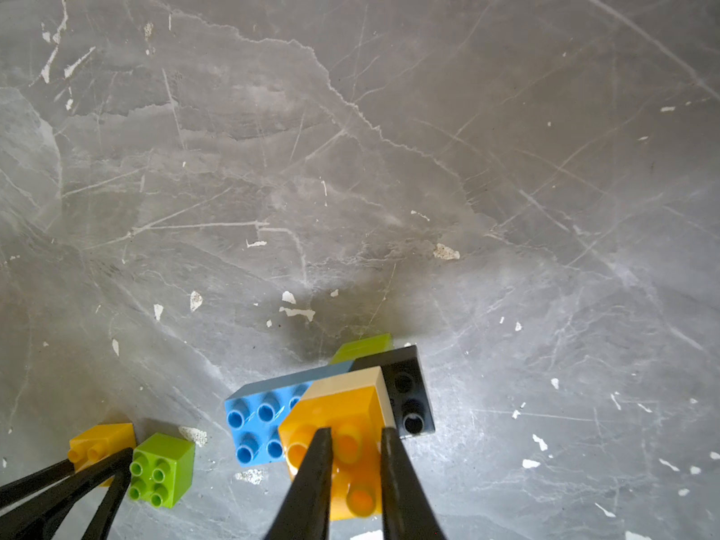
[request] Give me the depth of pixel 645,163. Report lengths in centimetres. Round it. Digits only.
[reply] 17
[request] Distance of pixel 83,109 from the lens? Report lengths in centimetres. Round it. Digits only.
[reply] 20
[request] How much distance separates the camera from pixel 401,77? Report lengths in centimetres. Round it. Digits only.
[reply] 18
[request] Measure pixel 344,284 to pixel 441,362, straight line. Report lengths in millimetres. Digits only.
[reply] 74
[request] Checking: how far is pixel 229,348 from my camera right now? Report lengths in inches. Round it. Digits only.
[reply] 8
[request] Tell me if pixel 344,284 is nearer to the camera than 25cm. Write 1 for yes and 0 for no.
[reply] 1
